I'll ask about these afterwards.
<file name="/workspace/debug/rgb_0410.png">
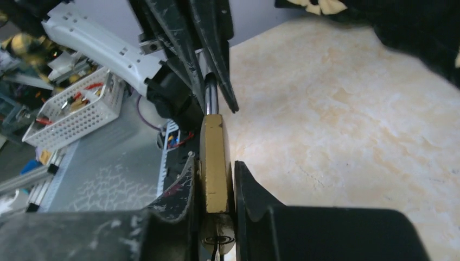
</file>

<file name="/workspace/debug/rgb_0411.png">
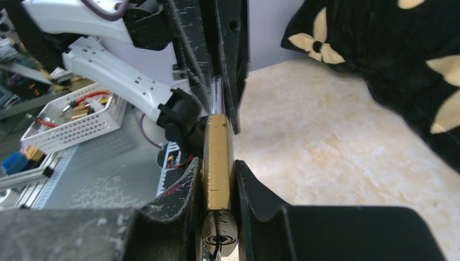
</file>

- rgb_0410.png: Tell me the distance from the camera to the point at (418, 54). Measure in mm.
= 376
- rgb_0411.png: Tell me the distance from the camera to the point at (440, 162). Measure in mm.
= 365
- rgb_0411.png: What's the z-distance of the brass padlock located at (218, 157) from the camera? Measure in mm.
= 106
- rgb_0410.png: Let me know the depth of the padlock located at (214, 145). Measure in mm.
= 108
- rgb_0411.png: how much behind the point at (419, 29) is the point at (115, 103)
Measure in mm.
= 363
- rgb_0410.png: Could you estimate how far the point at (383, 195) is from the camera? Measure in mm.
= 293
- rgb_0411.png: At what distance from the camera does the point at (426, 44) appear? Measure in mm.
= 349
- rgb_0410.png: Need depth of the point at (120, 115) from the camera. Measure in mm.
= 708
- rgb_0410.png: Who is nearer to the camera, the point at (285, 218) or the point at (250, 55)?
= point at (285, 218)
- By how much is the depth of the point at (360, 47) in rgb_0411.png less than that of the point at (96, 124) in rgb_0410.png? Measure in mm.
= 241
